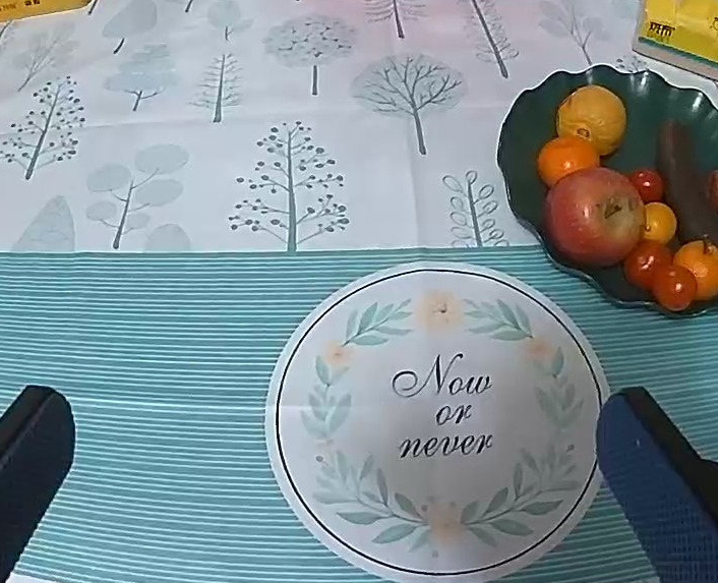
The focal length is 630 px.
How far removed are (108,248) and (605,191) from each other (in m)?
0.343

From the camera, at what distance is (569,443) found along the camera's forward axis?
1.151ft

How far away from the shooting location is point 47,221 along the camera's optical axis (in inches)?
17.40

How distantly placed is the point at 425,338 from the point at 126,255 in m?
0.217

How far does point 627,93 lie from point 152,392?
1.457 feet

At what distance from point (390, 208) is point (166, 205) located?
167mm

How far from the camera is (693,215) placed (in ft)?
1.301

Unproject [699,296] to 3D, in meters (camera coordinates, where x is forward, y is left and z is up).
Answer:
(0.366, -0.221, -0.009)

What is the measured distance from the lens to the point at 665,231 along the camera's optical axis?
39.1 centimetres

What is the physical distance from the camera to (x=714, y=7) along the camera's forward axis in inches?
19.29

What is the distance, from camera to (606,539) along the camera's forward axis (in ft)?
1.044

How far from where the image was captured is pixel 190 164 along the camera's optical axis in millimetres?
471

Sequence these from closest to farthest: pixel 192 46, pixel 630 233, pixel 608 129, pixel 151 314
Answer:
pixel 630 233 < pixel 151 314 < pixel 608 129 < pixel 192 46

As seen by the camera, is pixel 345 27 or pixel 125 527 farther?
pixel 345 27

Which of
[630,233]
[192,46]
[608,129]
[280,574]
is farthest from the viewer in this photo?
[192,46]

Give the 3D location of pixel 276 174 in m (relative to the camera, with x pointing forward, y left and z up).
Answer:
(0.464, 0.063, 0.088)

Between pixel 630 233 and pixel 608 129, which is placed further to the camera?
pixel 608 129

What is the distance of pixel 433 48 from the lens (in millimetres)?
546

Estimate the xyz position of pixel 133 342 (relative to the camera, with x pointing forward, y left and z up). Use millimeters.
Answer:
(389, 146, -35)

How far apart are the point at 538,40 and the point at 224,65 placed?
0.995 ft

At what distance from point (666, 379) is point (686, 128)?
0.207 m

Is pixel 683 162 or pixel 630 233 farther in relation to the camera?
pixel 683 162

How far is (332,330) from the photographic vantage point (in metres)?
0.394
